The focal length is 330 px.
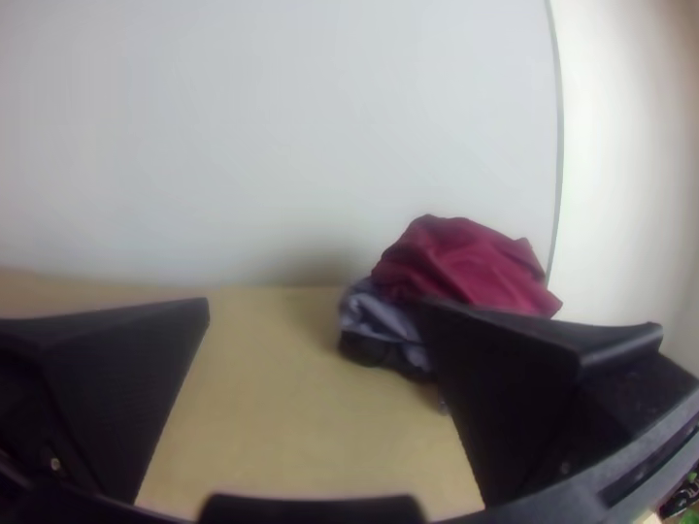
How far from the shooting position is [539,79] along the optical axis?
1.956ft

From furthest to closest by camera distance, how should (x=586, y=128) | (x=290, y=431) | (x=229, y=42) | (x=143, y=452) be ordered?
(x=586, y=128) → (x=229, y=42) → (x=290, y=431) → (x=143, y=452)

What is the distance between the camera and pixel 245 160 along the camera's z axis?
0.620m

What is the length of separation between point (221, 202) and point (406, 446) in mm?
571

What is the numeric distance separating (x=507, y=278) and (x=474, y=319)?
31.3 centimetres

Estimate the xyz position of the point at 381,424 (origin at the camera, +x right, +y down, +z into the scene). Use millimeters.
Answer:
(33, 155, 289)

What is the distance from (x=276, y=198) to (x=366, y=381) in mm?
429

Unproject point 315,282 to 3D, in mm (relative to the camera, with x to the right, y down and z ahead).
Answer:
(-73, 45, 713)

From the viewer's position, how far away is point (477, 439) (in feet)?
0.248

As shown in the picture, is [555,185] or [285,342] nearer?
[285,342]

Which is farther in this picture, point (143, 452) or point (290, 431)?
point (290, 431)

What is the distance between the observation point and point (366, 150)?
0.631 m

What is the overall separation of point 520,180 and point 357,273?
1.396ft

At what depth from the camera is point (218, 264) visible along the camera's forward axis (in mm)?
686

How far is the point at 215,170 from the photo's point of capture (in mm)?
620

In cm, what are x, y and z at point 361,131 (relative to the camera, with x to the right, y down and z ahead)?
(2.7, -25.4, 61.8)

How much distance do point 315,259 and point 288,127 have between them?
0.276 metres

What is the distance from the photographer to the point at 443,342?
0.093 meters

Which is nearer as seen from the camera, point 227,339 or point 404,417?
point 404,417

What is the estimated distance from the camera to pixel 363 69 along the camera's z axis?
1.892 feet

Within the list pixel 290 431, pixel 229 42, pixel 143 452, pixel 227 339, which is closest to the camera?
pixel 143 452

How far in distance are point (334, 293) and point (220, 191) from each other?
31.4 centimetres

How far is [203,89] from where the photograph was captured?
0.562 m
